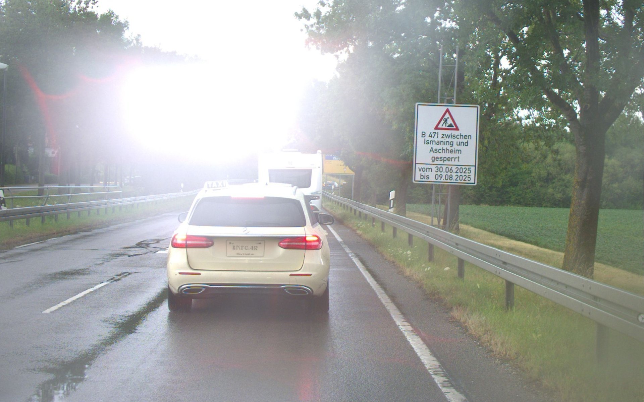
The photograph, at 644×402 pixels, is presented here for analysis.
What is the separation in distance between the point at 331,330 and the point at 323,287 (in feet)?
1.48

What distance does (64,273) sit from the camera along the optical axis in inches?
726

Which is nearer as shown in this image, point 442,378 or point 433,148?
point 442,378

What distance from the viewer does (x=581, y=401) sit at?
25.3 feet

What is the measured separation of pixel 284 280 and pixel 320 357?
2130 millimetres

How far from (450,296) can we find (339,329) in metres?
3.18

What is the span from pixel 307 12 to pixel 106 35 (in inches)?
1159

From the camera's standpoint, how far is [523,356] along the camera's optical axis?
9.67 metres

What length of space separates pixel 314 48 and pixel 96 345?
31.9 m

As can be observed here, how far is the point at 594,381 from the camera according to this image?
8278 millimetres

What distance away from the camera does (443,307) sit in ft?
46.1

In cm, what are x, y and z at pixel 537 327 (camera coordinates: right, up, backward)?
(212, -127, -1120)

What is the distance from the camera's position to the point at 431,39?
129 feet

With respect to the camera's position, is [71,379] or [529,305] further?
[529,305]

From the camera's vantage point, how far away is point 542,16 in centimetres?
1924

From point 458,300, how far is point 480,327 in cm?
252

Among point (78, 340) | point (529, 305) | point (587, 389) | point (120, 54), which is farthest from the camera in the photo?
point (120, 54)

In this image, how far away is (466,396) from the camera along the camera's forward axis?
8292mm

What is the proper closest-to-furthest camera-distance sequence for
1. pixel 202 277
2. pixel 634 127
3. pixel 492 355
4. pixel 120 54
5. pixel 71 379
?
pixel 71 379, pixel 492 355, pixel 202 277, pixel 634 127, pixel 120 54

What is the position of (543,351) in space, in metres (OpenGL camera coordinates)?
(1.92, -1.32, -9.85)

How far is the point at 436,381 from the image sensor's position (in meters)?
8.73

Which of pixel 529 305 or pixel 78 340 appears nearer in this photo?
pixel 78 340

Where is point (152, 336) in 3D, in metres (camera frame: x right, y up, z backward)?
(-1.67, -1.39, -11.49)
